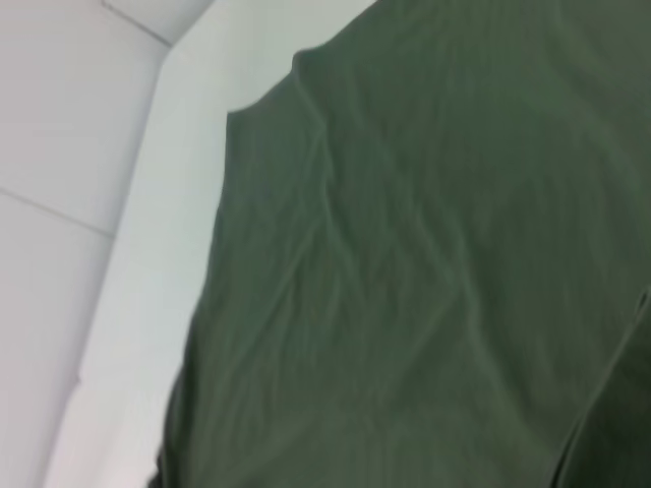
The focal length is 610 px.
Prompt: Report the depth value at the surface at (x=23, y=132).
Response: 0.848 m

Prompt: Is the separation between the surface at (x=26, y=245) and the camera under 0.4 m? Return a boolean.
Response: false

Prompt: How far off is the surface at (x=197, y=67) from whoever took this picture?
Response: 0.901 m

Prompt: Compare the depth of the surface at (x=57, y=256) and the surface at (x=214, y=300); which is closer to the camera?
Response: the surface at (x=214, y=300)

Prompt: Check whether the distance from the camera to the surface at (x=445, y=401) is below 0.2 m. Return a boolean.
Response: false

